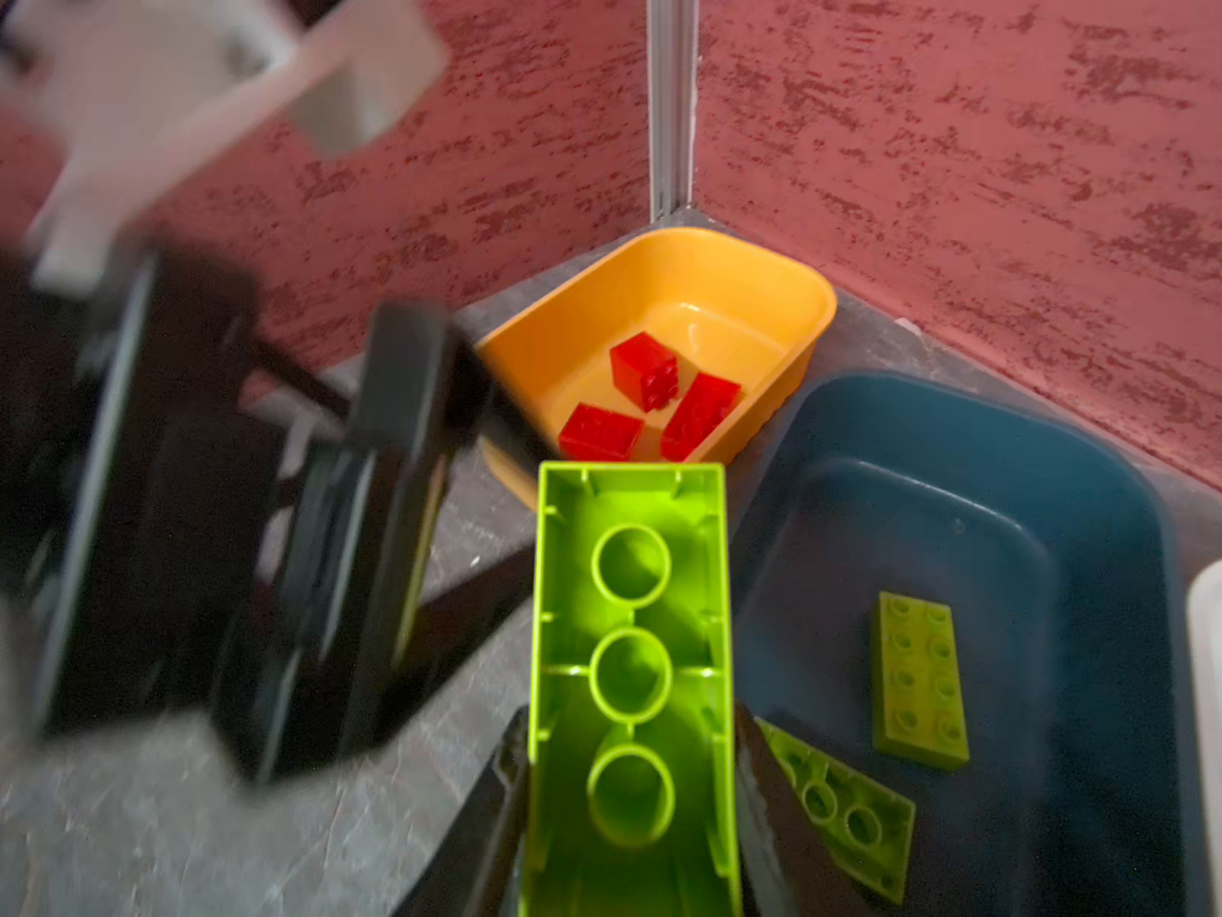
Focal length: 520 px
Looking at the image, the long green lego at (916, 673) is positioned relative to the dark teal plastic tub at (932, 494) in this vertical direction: down.
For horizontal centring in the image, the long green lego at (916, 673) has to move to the left.
